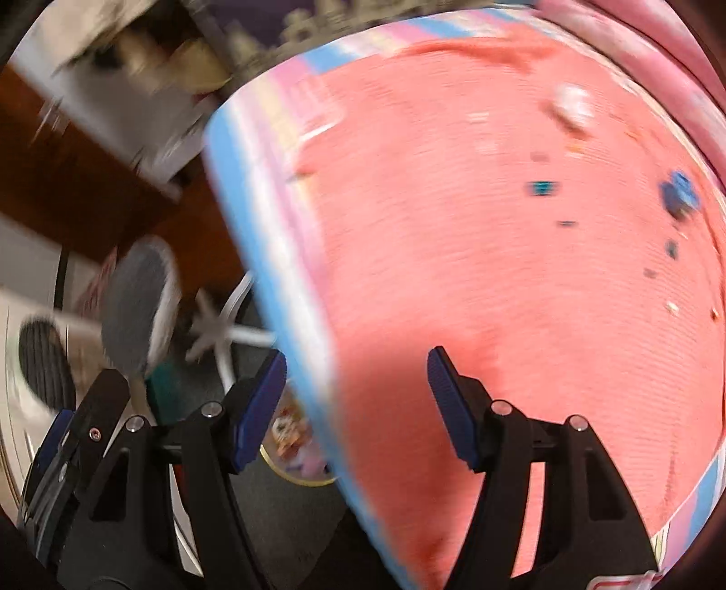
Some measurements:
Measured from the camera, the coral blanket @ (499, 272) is 21.3 cm away.
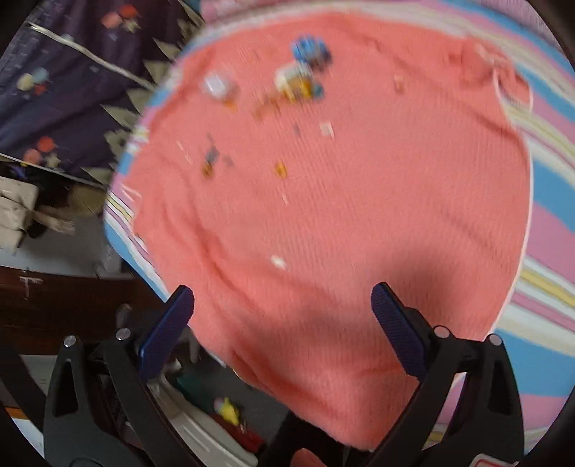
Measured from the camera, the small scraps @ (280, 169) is 30.6 cm away.
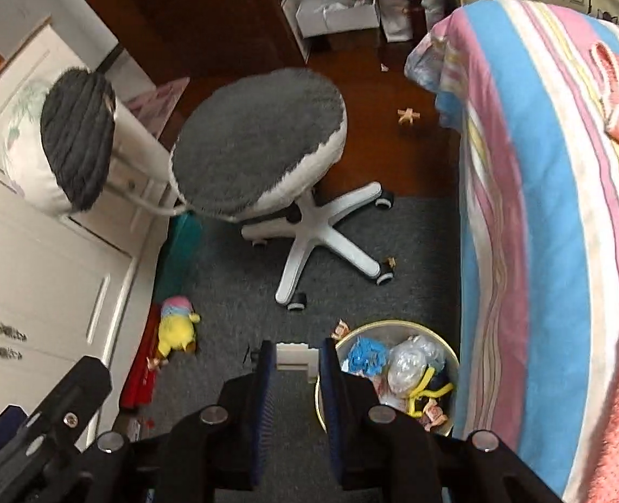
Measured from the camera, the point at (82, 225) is 61.7 cm away.
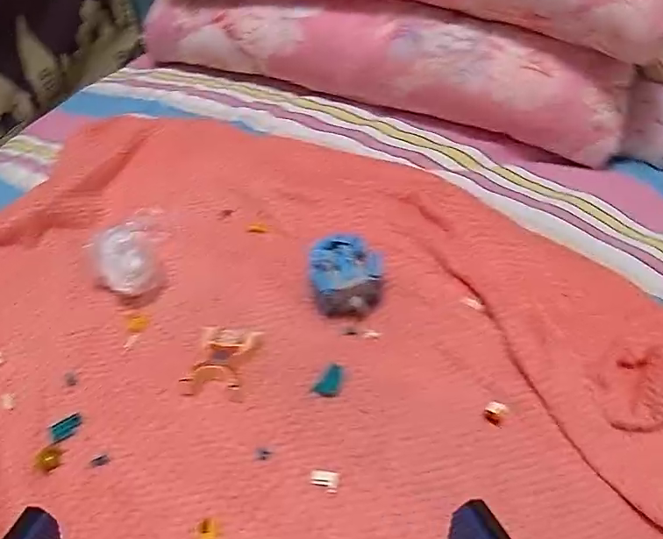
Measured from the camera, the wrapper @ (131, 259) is 46.5 cm away.
